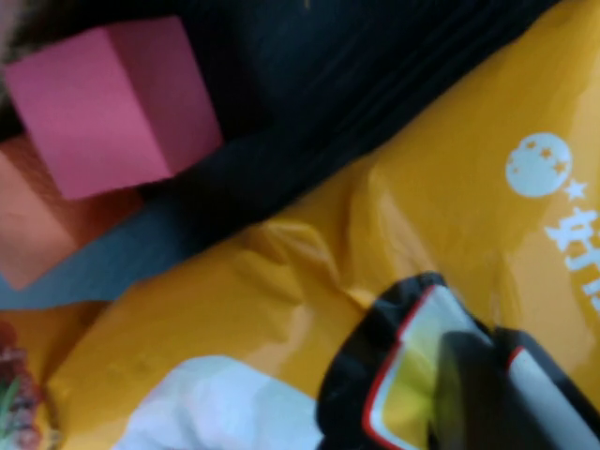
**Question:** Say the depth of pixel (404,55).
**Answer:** Around 15.7 cm.

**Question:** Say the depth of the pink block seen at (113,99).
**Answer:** Around 14.1 cm.

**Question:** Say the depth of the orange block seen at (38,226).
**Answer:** Around 16.7 cm.

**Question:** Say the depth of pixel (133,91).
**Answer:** Around 14.0 cm.

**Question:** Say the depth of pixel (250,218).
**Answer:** Around 18.8 cm.

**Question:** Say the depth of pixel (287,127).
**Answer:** Around 17.4 cm.

